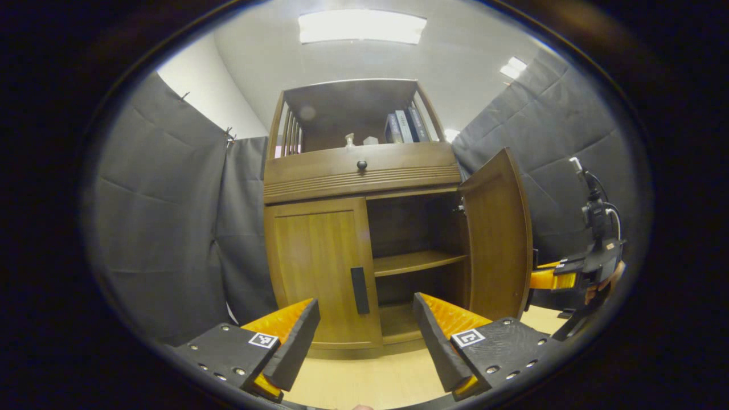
Measured from the camera, point (302,310) is 10.4 cm away.
The shoe cabinet near (364,171) sits 21.5 cm from the camera.
Point (327,139) is at a depth of 41.5 cm.
The distance between the lens and point (317,274) is 19.4 cm.
Point (377,327) has a depth from the camera of 18.8 cm.
In this image, the depth of point (349,200) is roughly 20.8 cm.
